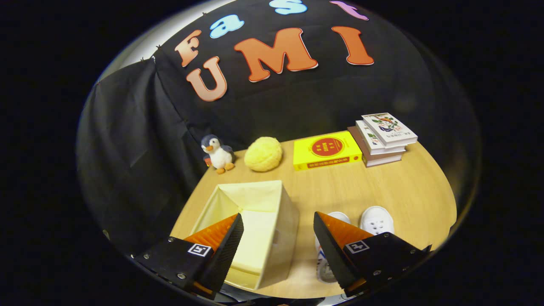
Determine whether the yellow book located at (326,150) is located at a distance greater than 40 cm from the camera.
yes

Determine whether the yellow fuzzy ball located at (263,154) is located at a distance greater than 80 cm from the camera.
no

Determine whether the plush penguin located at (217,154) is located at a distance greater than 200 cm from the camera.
no

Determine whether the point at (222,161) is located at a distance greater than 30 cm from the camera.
yes

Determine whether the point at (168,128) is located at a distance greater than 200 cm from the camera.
no

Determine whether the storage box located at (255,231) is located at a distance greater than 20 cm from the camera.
yes

